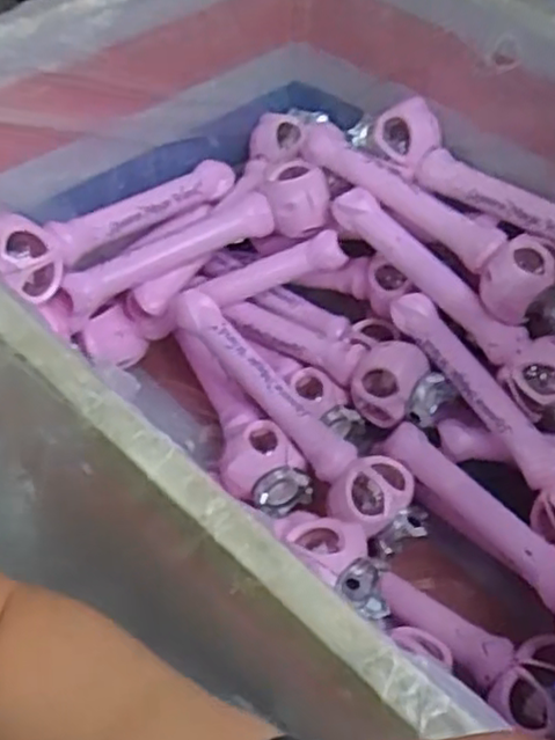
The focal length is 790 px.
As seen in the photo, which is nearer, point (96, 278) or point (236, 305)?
point (96, 278)

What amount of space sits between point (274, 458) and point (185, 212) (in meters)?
0.324

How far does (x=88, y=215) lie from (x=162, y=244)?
84 mm

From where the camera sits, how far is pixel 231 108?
3.166 ft

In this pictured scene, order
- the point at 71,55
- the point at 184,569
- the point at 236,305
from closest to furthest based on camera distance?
1. the point at 184,569
2. the point at 71,55
3. the point at 236,305

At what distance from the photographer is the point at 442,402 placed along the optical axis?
890 millimetres

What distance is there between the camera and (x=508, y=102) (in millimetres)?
831

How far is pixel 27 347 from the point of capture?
48.6cm

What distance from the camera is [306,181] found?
926 mm

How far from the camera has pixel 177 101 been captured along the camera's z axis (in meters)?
0.907

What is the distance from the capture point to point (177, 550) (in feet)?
1.495

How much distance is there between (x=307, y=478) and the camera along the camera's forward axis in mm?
829

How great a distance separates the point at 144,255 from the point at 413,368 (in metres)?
0.321

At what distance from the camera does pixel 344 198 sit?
877mm

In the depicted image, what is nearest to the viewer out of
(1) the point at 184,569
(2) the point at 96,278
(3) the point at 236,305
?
(1) the point at 184,569

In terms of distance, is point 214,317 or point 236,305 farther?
point 236,305

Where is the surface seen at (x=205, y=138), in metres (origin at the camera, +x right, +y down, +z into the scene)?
(-0.085, -0.275, 0.960)

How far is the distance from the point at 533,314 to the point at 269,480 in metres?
0.336

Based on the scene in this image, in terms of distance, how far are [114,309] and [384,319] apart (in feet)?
1.058

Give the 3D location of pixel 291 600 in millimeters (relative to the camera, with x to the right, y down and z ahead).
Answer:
(7, 115, 385)

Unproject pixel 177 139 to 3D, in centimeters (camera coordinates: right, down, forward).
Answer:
(-11.6, -26.7, 94.0)

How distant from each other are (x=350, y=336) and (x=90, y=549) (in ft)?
1.594

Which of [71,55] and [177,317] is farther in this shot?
[177,317]
